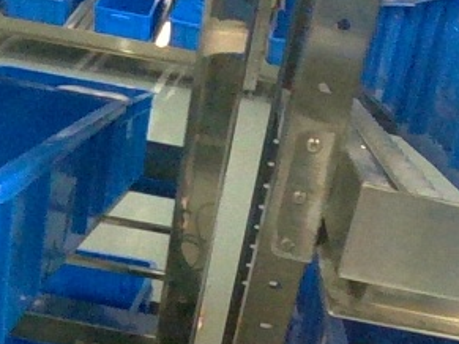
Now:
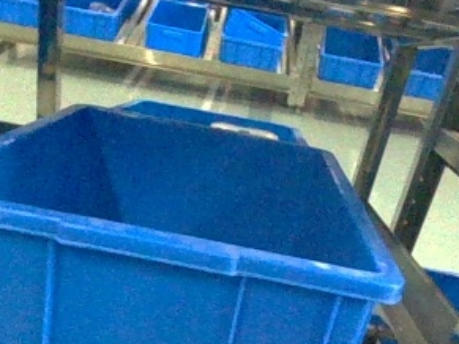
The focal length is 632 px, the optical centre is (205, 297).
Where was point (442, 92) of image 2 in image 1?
[284, 54]
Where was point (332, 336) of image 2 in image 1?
out of view
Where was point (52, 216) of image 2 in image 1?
out of view
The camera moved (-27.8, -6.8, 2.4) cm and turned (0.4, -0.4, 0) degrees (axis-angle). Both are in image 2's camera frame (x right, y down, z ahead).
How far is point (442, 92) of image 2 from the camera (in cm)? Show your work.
Match in image 1: (284, 54)
Lens distortion: small
Corrected for the turn = (284, 54) rotated by (-0.4, 0.4, 0) degrees = (288, 59)
Disparity in x = 288 − 442 = -154 px
Pixels from centre = 288 − 205 = 83 px
Depth = (focal length × move right − pixels from centre × move ahead) / disparity = (632 × (-27.8) − 83 × 2.4) / (-154) = (-17569.6 − 199.2) / (-154) = -17768.8 / (-154) = 115.4 cm
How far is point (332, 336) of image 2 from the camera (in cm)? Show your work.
Match in image 1: out of view, so can't triangulate
Depth ≈ 45.2 cm
